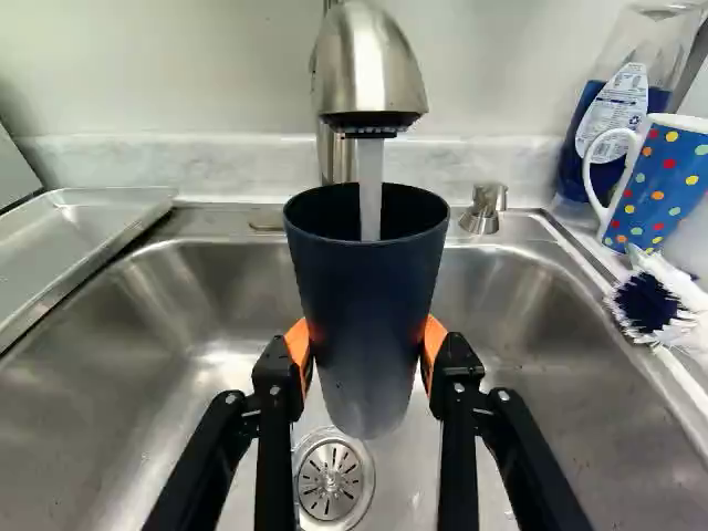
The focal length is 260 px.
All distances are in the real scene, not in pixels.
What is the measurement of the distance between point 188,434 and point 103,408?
112 mm

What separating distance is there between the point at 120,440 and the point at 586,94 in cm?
69.0

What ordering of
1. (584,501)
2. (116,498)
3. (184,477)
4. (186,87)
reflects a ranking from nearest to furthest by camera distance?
(184,477), (584,501), (116,498), (186,87)

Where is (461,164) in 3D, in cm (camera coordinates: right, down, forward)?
(14.8, -17.2, 39.8)

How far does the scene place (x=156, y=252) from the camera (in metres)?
0.340

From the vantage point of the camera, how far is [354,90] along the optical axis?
4.25 inches

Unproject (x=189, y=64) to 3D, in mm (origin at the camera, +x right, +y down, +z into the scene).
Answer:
(-235, -288, 348)

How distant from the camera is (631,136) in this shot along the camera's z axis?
0.899ft

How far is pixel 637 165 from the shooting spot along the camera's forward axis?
27.2cm

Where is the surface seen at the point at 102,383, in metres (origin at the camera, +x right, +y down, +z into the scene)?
(-0.288, 0.116, 0.283)

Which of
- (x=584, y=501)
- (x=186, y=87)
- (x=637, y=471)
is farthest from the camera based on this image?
(x=186, y=87)

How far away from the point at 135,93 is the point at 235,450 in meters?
0.507

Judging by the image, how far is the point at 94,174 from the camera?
42.0 cm

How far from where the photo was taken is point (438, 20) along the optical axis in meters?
0.314

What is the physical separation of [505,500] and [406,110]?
409mm

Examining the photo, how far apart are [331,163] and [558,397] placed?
0.370 meters

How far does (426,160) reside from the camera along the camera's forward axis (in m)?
0.397

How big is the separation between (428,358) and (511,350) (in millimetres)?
298

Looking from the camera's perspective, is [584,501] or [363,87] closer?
[363,87]

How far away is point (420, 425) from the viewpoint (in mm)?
372

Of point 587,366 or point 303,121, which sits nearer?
point 587,366

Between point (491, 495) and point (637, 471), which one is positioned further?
point (491, 495)

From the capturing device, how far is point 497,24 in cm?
31.4
